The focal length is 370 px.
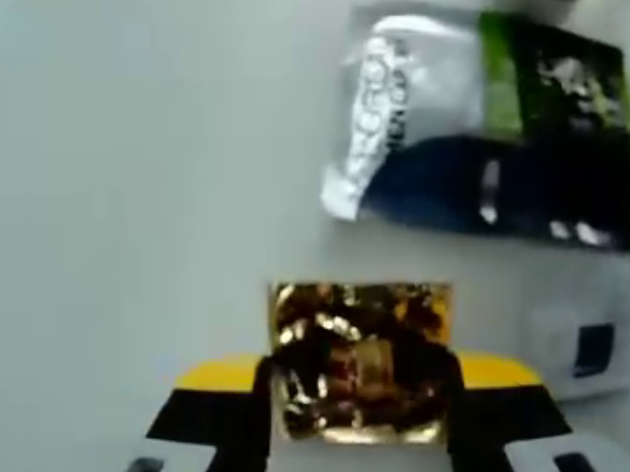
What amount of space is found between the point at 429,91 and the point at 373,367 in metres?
0.114

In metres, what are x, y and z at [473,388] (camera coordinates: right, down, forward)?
(0.038, 0.039, 0.081)

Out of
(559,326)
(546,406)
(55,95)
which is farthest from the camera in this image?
(55,95)

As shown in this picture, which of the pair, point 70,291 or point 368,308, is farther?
point 70,291

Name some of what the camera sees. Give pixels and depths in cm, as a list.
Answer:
- small white packet (583, 352): 12.1 cm
- small gold foil packet (363, 359): 12.2 cm
- white table (102, 119): 16.4 cm

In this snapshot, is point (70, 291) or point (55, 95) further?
point (55, 95)

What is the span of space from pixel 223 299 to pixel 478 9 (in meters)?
0.185

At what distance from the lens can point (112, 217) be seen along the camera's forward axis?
15.3 cm

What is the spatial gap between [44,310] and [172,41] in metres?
0.155

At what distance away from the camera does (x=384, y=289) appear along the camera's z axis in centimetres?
12.6

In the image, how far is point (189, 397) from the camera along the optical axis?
8.3 centimetres

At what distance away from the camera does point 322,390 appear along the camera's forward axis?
12.3cm

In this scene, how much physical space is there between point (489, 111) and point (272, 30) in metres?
0.111

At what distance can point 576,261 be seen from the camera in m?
0.129

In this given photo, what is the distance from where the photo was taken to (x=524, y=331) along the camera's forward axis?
127 millimetres

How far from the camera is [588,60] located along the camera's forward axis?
0.139m

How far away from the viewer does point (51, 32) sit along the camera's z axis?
0.610 ft

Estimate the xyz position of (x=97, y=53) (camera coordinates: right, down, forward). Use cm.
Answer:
(-13.3, -10.4, 17.4)
